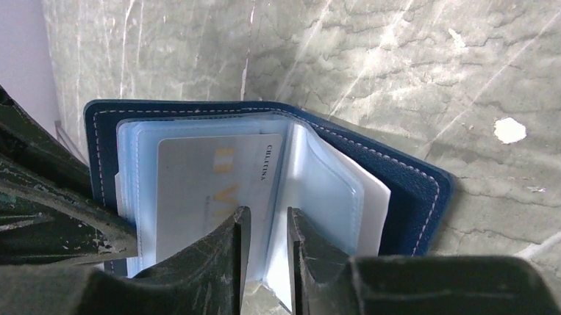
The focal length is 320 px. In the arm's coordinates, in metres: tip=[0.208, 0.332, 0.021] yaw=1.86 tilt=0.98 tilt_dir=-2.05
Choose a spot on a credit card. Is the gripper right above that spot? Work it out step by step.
Credit card: at (213, 191)
Going straight down, the gripper lands at: (268, 214)
Offset right in the image: about -0.006 m
Offset up in the image: about 0.015 m
Image right, in the arm's axes = (cos(yaw), sin(yaw)) = (cos(1.86), sin(1.86)) = (-0.285, 0.958)
Image up, in the arm's axes = (-sin(yaw), cos(yaw)) = (-0.958, -0.285)
Move = offset right * image right + offset up * image up = -0.006 * (-0.285, 0.958) + 0.015 * (-0.958, -0.285) = (-0.013, -0.010) m
Goal = tip + move = (0.208, 0.332) + (-0.013, -0.010) = (0.195, 0.322) m
Length of the move = sqrt((-0.013)^2 + (-0.010)^2) = 0.016 m
Lined up (within 0.02 m)? 0.016 < 0.02, so yes
